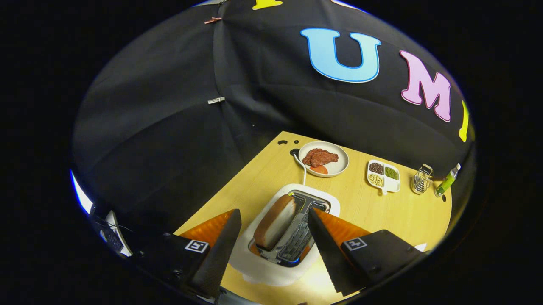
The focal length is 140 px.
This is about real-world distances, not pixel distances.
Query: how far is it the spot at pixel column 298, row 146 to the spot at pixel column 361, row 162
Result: 29.2 cm.
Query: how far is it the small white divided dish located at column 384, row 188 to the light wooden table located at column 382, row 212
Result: 10.1 cm.
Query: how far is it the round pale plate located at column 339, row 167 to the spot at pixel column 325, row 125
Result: 25.9 cm.
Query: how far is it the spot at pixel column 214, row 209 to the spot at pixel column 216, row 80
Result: 75.5 cm.
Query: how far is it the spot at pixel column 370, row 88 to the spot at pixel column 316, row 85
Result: 23.9 cm.
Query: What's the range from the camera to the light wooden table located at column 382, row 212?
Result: 31.2 cm.
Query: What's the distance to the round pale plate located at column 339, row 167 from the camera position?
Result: 48.7 cm.
